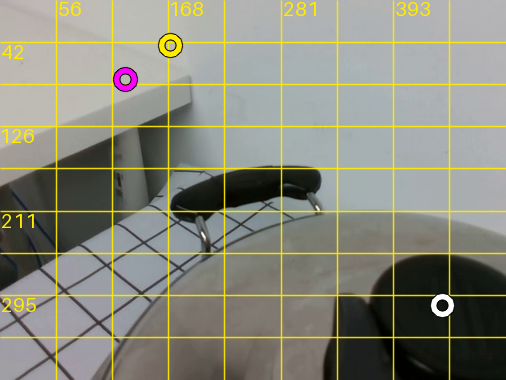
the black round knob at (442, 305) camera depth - 10 centimeters
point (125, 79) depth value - 54 centimeters
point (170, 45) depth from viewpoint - 55 centimeters
